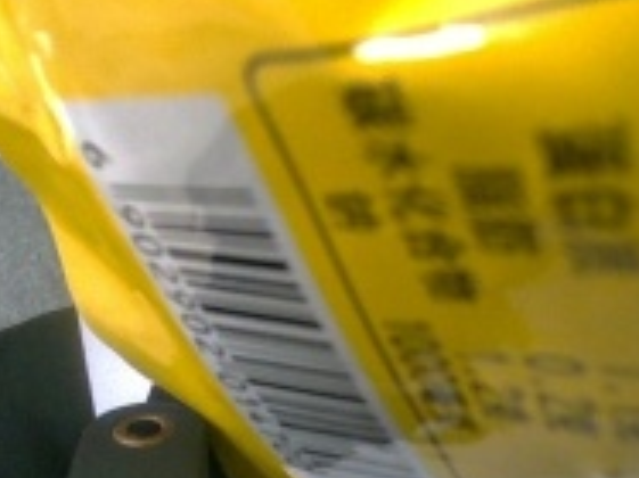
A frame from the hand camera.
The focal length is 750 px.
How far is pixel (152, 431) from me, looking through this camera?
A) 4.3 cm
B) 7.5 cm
B

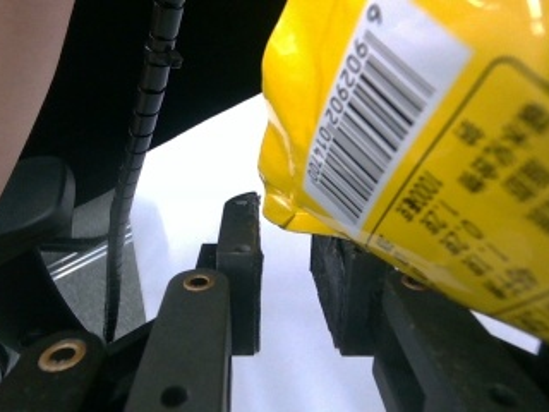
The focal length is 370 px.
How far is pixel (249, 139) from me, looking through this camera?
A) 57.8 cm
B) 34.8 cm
B

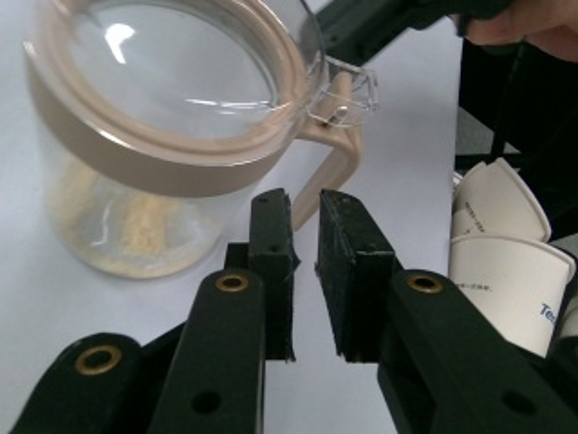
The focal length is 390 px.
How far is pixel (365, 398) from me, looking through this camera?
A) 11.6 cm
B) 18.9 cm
B

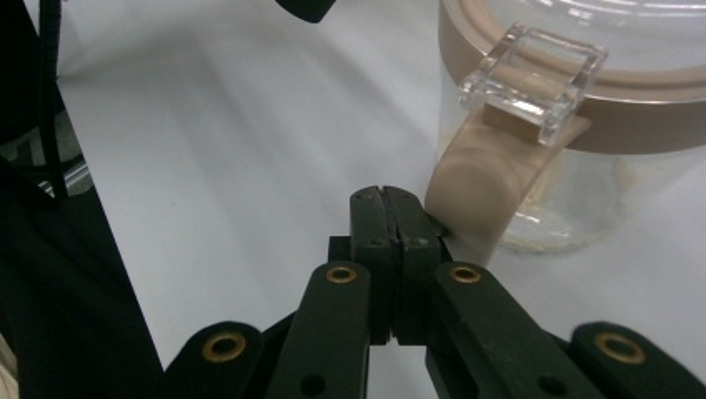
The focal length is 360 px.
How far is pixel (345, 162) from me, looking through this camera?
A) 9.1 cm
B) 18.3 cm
B

